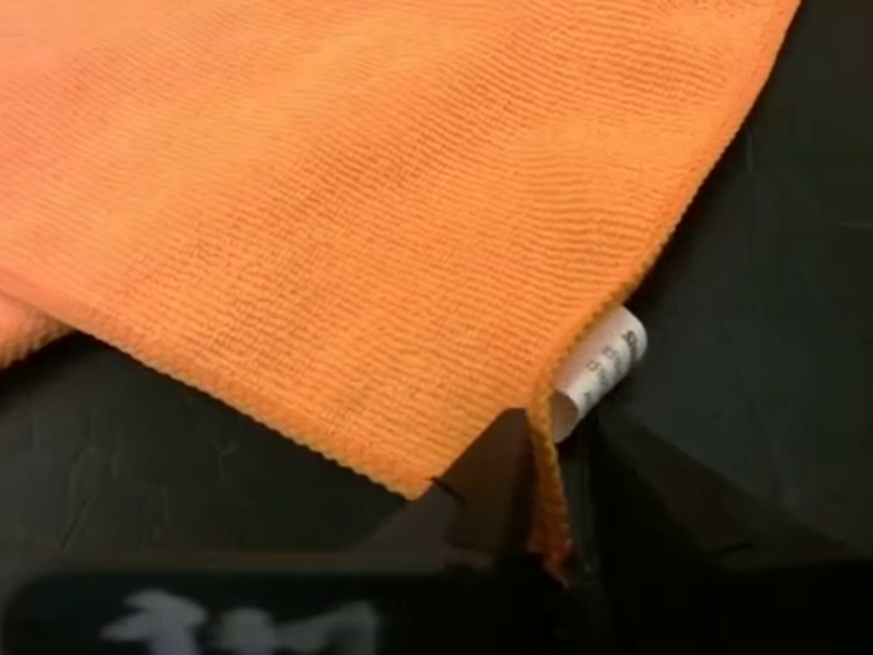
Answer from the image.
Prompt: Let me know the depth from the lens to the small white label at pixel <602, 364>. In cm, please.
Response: Maybe 10.6 centimeters.

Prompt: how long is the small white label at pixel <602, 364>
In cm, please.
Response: 2.3 centimeters.

